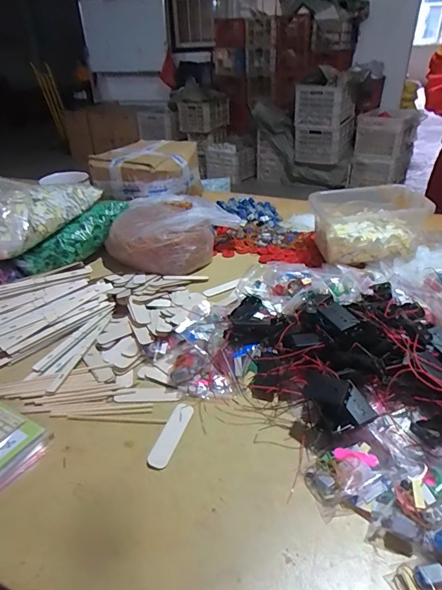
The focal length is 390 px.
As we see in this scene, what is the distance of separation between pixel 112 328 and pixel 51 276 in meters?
0.17

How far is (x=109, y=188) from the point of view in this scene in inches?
43.74

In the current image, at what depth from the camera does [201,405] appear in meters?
0.58

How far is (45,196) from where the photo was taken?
0.88 metres

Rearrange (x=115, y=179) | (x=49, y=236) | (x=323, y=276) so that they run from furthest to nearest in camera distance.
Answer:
(x=115, y=179) > (x=49, y=236) > (x=323, y=276)

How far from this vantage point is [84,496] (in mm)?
473

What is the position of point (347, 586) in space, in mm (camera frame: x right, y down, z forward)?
(122, 283, 382)

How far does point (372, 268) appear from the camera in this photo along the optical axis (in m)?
0.86

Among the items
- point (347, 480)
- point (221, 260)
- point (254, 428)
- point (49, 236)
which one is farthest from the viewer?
point (221, 260)

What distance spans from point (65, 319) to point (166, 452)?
1.155ft

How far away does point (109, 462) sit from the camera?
50.7cm

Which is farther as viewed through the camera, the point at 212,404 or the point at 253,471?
the point at 212,404

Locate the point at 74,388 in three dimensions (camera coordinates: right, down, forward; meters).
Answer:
(-0.227, 0.144, 0.611)

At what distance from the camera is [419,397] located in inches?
19.13

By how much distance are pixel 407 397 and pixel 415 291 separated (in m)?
0.29

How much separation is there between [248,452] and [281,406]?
89 millimetres

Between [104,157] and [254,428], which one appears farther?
[104,157]

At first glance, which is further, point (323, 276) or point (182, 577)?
point (323, 276)

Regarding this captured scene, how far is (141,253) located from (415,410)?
0.61 metres

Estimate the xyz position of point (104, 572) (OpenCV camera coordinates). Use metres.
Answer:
(-0.119, 0.283, 0.401)

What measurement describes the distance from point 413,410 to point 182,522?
1.030 feet

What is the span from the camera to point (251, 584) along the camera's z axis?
38.6 centimetres

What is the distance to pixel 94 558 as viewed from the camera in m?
0.41
